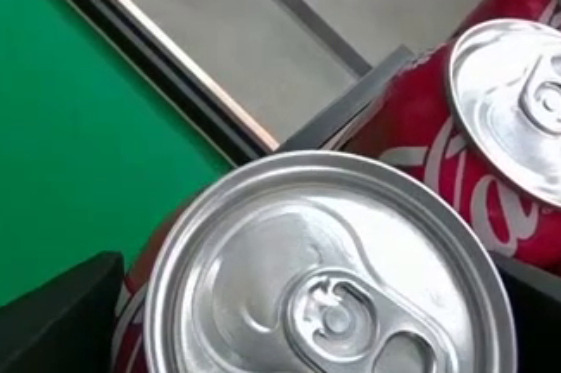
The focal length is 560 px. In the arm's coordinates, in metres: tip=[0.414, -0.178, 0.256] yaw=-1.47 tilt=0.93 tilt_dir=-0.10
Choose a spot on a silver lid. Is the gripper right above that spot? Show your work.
Silver lid: at (330, 337)
Spot straight below the gripper: (310, 279)
Gap right in the picture ≈ -0.007 m (as if seen from straight overhead; perspective puts the point's pixel right of the landing spot)
Gap up in the picture ≈ -0.018 m
Picture right, in the arm's axes = (cos(yaw), sin(yaw)) = (cos(-1.47), sin(-1.47)) = (0.101, -0.995)
Picture up, in the arm's axes = (-sin(yaw), cos(yaw)) = (0.995, 0.101)
Move = gap right × picture right + gap up × picture up = -0.007 × (0.101, -0.995) + (-0.018) × (0.995, 0.101) = (-0.019, 0.005) m
Goal = tip + move = (0.414, -0.178) + (-0.019, 0.005) = (0.395, -0.173) m
Length of the move = √((-0.019)² + 0.005²) = 0.01965 m
Lined up (within 0.02 m)? 0.01965 < 0.02, so yes
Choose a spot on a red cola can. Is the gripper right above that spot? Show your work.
Red cola can: at (497, 121)
Spot straight below the gripper: (310, 279)
Gap right in the picture ≈ 0.042 m
Gap up in the picture ≈ 0.038 m
Picture right, in the arm's axes = (cos(yaw), sin(yaw)) = (cos(-1.47), sin(-1.47)) = (0.101, -0.995)
Picture up, in the arm's axes = (-sin(yaw), cos(yaw)) = (0.995, 0.101)
Move = gap right × picture right + gap up × picture up = 0.042 × (0.101, -0.995) + 0.038 × (0.995, 0.101) = (0.042, -0.038) m
Goal = tip + move = (0.414, -0.178) + (0.042, -0.038) = (0.456, -0.216) m
Length of the move = √(0.042² + (-0.038)²) = 0.057 m
Lined up (within 0.02 m)? 0.057 ≥ 0.02, so no
